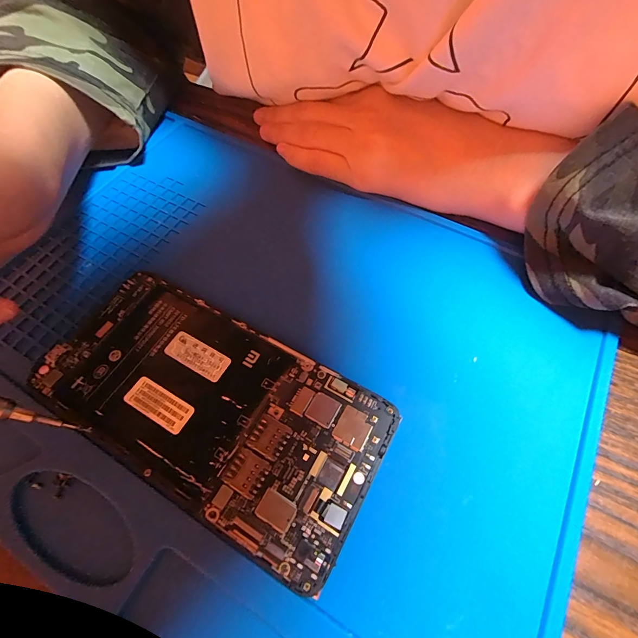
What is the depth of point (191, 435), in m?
0.141
